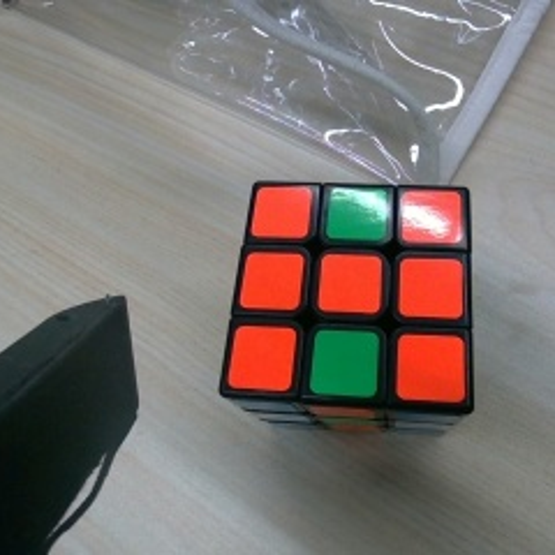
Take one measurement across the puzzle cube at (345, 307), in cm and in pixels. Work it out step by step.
True size ≈ 5.5 cm
Opposite edges: (232, 304), (470, 311)
Apparent size = sqrt((470 - 232)^2 + (311 - 304)^2) = 238 px
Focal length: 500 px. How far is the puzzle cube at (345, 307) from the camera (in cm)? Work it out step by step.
Distance from the camera = focal length * true size / apparent size = 500 * 5.5 / 238 = 11.6 cm
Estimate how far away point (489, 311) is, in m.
0.171
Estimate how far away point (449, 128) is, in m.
0.200
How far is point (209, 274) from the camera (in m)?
0.186
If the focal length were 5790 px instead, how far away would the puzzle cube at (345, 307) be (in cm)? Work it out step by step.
Distance from the camera = focal length * true size / apparent size = 5790 * 5.5 / 238 = 133.8 cm
